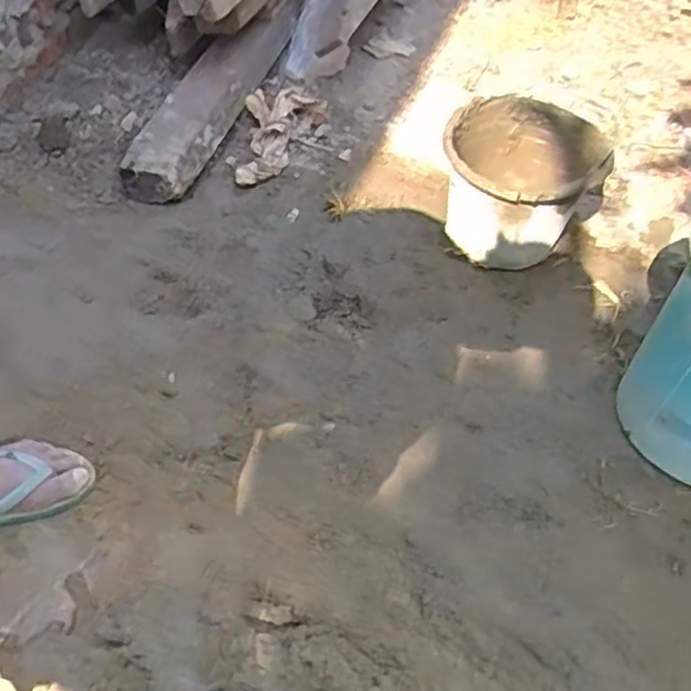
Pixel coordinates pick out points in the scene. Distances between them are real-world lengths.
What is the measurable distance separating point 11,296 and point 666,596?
1.13m

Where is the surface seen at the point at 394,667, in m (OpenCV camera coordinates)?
(0.046, 0.307, 0.677)

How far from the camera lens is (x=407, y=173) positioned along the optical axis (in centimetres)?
145.9

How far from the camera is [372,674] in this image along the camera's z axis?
0.66 meters

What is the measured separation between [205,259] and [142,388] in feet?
1.00

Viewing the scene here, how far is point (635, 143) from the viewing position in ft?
5.26

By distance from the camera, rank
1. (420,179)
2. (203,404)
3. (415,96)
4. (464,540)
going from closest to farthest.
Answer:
(464,540), (203,404), (420,179), (415,96)

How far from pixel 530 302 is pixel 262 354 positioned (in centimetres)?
49.4

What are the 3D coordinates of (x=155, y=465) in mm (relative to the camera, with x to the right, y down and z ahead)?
(-283, 179, 1056)

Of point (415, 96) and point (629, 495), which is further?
point (415, 96)

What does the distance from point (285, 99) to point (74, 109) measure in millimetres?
466

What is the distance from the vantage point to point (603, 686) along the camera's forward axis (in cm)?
89.2

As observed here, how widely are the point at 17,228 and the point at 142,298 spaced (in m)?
0.31

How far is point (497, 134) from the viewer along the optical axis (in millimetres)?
1331

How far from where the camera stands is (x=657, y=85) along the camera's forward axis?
171.6 centimetres

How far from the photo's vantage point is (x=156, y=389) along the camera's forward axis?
3.719 ft

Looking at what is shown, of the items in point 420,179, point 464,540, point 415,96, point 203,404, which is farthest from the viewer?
point 415,96

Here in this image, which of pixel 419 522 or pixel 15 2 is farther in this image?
pixel 15 2

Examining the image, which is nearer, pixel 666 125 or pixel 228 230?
pixel 228 230

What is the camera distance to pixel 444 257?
52.37 inches

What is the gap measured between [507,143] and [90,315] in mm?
826

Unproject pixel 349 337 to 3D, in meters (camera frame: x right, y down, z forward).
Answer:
(0.007, -0.013, 1.210)

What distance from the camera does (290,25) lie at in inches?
68.29
